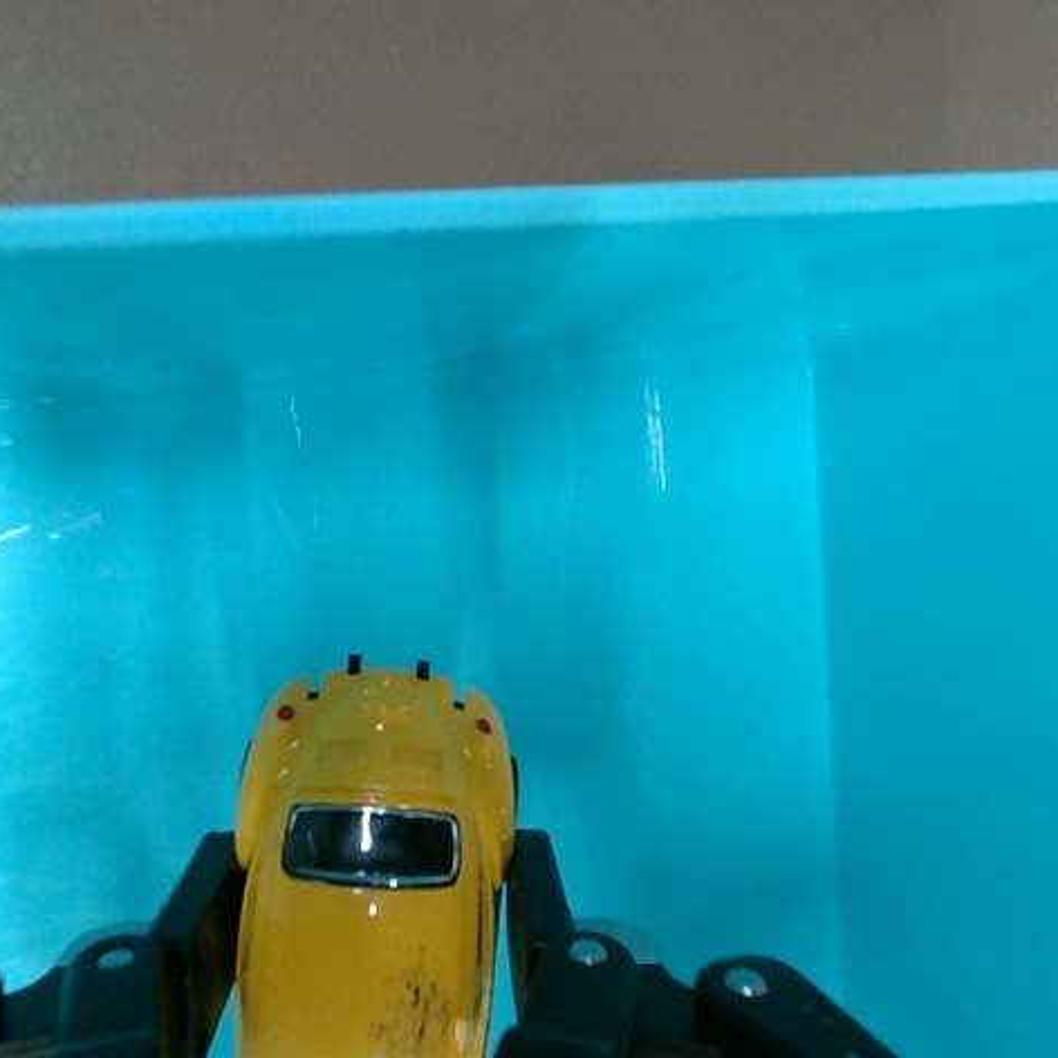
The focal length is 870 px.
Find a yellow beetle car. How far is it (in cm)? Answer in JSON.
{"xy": [379, 783], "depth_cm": 12.7}
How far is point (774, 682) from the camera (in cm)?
23.5
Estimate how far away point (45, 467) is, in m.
0.181
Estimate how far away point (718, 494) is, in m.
0.225
